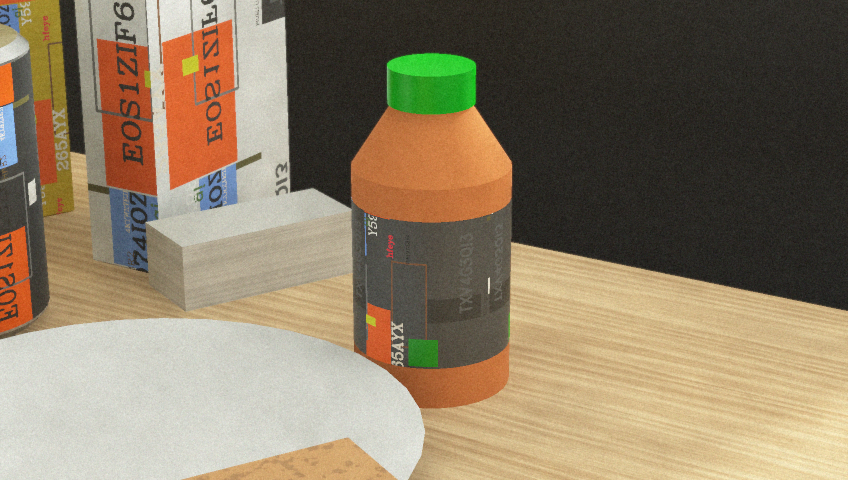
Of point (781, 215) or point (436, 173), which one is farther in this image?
point (781, 215)

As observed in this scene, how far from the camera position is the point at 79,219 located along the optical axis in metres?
0.80

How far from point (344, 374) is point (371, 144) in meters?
0.08

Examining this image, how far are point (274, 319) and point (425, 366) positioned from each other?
0.326ft

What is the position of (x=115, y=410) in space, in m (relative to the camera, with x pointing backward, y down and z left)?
(-0.613, 0.058, 0.105)

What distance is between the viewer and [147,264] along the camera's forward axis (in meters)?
0.74

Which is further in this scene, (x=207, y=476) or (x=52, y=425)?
(x=52, y=425)

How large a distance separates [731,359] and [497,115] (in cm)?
37.3

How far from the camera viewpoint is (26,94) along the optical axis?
0.66m

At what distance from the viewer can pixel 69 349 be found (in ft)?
2.10

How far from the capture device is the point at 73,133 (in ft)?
3.89

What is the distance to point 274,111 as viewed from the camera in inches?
30.96

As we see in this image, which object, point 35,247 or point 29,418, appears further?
point 35,247

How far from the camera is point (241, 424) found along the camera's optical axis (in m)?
0.60

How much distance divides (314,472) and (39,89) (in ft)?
1.21

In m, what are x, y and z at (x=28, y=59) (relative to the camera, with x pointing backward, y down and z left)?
(-0.666, -0.067, 0.146)

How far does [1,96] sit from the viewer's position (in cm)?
64.9
